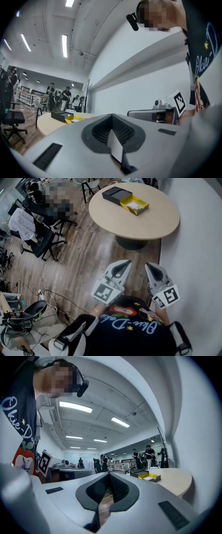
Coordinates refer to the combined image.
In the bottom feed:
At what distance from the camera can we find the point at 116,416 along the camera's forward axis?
274.7 cm

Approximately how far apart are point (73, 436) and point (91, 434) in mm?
1706

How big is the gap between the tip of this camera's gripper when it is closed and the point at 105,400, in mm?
2481

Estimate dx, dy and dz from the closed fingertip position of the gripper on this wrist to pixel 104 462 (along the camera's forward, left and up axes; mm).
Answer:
(2488, 285, -797)

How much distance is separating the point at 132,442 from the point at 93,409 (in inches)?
132.85

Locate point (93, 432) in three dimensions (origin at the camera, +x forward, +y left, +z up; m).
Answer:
(4.396, 1.505, 1.184)

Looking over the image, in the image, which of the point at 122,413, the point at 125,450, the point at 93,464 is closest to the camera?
the point at 93,464

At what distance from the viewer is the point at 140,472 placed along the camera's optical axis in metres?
0.695

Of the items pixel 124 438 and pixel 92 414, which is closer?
pixel 92 414

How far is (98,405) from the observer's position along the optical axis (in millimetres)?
2018

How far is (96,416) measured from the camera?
8.680 feet

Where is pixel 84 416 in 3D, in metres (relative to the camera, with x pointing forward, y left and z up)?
(2.520, 1.410, 1.612)

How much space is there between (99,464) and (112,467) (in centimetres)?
373.2

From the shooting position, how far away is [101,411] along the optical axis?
238.3 cm

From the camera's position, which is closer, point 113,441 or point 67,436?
point 67,436

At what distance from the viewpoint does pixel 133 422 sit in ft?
9.976

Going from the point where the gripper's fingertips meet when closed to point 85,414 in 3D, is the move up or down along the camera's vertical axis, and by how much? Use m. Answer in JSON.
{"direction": "up", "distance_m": 1.712}

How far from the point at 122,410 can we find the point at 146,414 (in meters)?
1.357

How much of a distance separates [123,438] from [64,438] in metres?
5.955

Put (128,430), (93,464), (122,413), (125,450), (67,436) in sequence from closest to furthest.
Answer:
1. (93,464)
2. (122,413)
3. (67,436)
4. (128,430)
5. (125,450)

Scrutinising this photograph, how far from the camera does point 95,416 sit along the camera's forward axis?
8.569 ft

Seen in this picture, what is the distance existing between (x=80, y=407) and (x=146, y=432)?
3777mm

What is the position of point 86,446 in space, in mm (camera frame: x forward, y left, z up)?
(5717, 2682, -82)

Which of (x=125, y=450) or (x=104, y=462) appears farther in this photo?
(x=125, y=450)

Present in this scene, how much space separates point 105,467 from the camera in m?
2.563

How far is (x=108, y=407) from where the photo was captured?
2.034m

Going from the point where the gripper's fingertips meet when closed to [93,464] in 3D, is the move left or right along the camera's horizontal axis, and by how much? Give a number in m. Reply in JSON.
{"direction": "left", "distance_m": 0.561}
